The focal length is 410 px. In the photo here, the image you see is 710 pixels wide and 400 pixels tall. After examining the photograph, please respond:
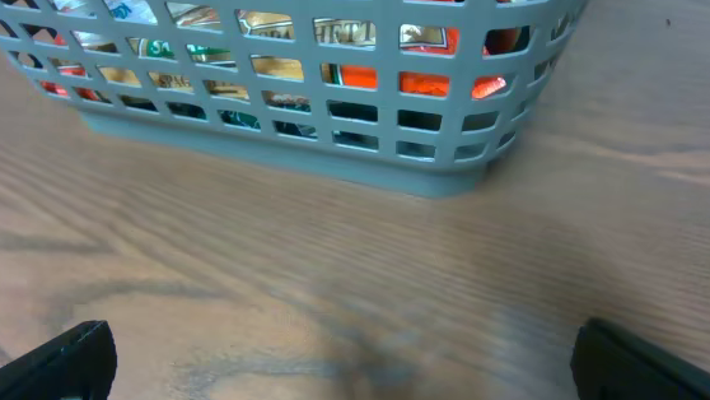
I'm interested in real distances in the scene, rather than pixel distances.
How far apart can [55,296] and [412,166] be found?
0.754ft

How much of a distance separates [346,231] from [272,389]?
3.97 inches

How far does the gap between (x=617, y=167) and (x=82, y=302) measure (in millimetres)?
353

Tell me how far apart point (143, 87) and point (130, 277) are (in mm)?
119

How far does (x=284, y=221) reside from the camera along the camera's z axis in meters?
0.269

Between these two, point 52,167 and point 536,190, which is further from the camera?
point 52,167

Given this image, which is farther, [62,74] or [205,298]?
[62,74]

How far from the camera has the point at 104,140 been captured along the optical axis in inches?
13.11

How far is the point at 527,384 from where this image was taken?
19.7cm

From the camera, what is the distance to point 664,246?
9.44 inches

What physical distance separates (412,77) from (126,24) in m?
0.152

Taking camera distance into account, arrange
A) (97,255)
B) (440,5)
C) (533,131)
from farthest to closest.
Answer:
(533,131) → (97,255) → (440,5)

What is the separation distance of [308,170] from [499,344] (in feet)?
0.542

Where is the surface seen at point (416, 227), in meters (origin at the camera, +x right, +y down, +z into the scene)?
(0.039, 0.017, 0.260)

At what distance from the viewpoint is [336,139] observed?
0.810 feet

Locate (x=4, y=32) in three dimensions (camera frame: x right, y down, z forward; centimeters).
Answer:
(-25.1, -12.0, 29.0)

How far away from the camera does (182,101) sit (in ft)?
0.841

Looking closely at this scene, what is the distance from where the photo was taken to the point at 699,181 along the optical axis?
268mm

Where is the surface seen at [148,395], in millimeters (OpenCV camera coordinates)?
(-105, 99, 204)

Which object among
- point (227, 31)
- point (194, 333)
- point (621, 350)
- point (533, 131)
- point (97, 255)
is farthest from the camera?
point (533, 131)

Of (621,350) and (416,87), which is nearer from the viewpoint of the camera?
(621,350)

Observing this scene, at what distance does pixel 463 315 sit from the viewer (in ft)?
0.726

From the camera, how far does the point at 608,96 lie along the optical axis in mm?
328
